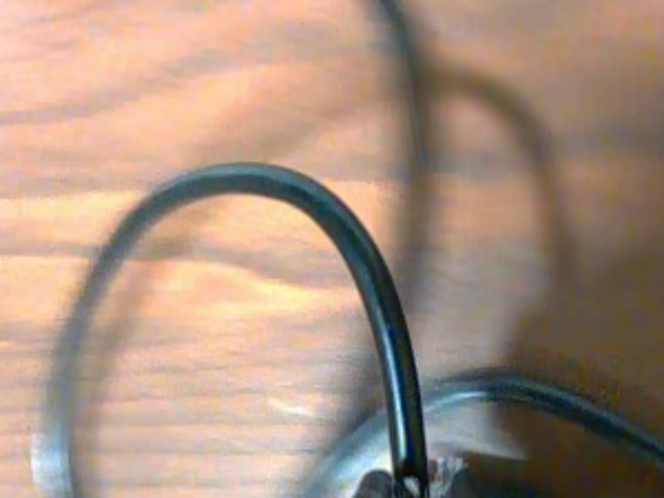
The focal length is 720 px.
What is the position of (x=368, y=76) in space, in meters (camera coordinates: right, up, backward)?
(0.007, 0.033, -0.138)

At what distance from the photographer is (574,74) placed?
0.391 feet

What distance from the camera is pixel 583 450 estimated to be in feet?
0.368

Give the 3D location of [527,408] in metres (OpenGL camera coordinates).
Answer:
(0.033, -0.027, -0.117)

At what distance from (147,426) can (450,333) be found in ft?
0.231

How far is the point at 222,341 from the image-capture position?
0.148 metres

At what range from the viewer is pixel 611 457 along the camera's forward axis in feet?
0.361

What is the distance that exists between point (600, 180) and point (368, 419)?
0.193 ft

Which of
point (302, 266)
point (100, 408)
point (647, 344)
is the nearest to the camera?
point (647, 344)

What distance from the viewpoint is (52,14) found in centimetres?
17.9

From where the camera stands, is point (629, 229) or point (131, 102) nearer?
point (629, 229)

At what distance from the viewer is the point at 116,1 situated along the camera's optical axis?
170 millimetres

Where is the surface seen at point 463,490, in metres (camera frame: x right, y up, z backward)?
(0.017, -0.031, -0.088)

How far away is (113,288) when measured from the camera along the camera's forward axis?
16.2 cm

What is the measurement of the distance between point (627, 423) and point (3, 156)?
0.506 ft

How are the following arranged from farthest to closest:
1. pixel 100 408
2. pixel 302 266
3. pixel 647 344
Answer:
pixel 100 408, pixel 302 266, pixel 647 344

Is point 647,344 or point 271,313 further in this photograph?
point 271,313

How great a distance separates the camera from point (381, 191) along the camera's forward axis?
0.440 ft

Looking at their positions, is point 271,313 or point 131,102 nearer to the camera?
point 271,313

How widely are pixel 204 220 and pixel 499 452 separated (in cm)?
7.6

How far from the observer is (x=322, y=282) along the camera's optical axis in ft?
0.453

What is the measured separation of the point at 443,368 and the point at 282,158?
0.173 ft
